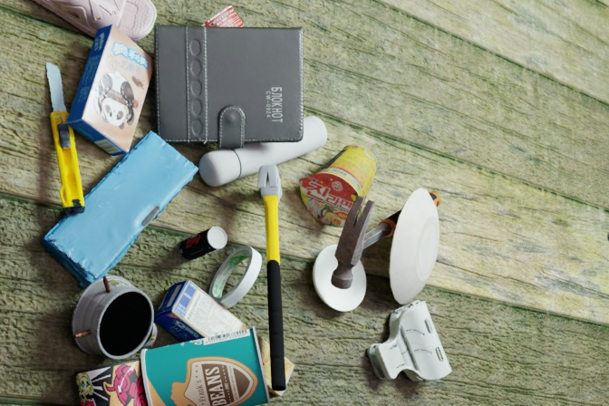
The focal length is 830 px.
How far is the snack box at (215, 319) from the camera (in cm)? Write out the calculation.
Opposite edges: (156, 309), (271, 392)
Physical span across the line of sight ≈ 19.5 cm
Apparent span = √((271 − 156)² + (392 − 309)²) = 142 px
Distance from the camera = focal length × physical span ÷ apparent span = 830 × 19.5 ÷ 142 = 114.0 cm
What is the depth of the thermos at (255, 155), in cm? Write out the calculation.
Opposite edges: (199, 174), (326, 128)
Physical span across the line of sight ≈ 20.1 cm
Apparent span = √((326 − 199)² + (174 − 128)²) = 135 px
Distance from the camera = focal length × physical span ÷ apparent span = 830 × 20.1 ÷ 135 = 123.6 cm
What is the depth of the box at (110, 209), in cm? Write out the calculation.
Opposite edges: (179, 152), (64, 267)
Physical span across the line of sight ≈ 21.4 cm
Apparent span = √((179 − 64)² + (267 − 152)²) = 163 px
Distance from the camera = focal length × physical span ÷ apparent span = 830 × 21.4 ÷ 163 = 109.0 cm
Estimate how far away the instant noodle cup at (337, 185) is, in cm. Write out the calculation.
Opposite edges: (308, 211), (376, 162)
Physical span across the line of sight ≈ 13.1 cm
Apparent span = √((376 − 308)² + (211 − 162)²) = 84 px
Distance from the camera = focal length × physical span ÷ apparent span = 830 × 13.1 ÷ 84 = 129.4 cm
